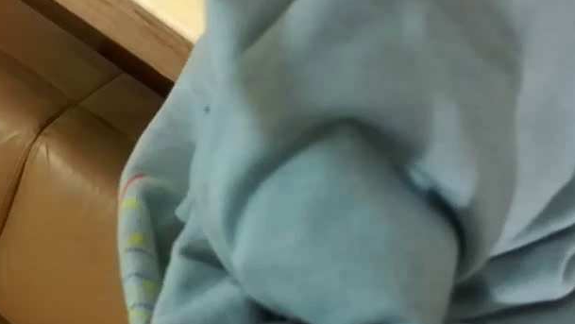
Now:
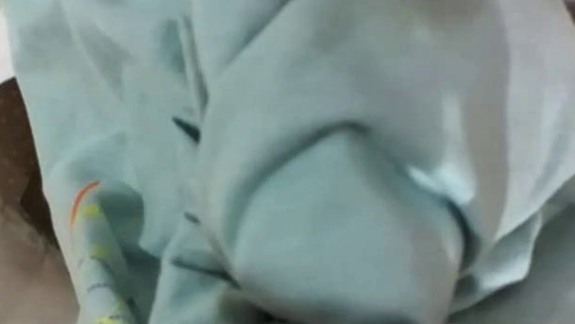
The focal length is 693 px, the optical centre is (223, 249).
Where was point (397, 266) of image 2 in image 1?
moved
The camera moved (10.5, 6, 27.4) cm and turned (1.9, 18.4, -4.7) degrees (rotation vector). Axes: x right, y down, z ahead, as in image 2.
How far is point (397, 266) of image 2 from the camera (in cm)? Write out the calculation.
Match in image 1: it moved, so can't triangulate
Depth by eye: about 12.3 cm
